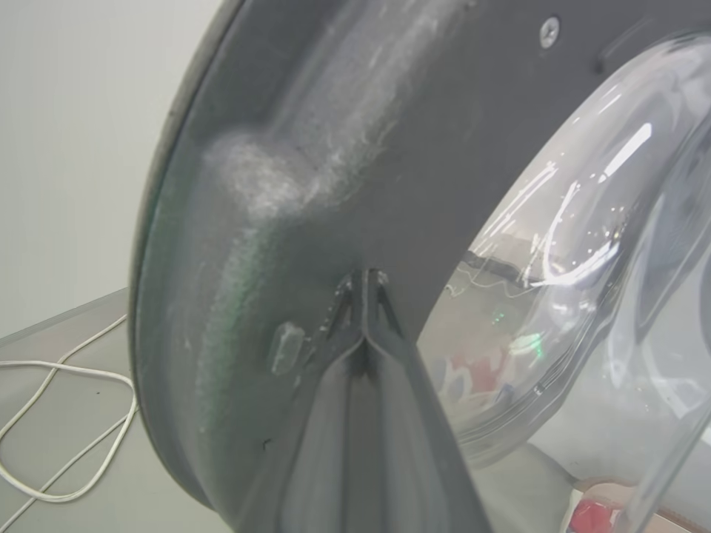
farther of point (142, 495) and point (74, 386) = point (74, 386)
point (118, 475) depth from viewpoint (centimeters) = 57
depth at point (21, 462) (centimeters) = 58
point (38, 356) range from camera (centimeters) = 75
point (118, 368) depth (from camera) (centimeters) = 74
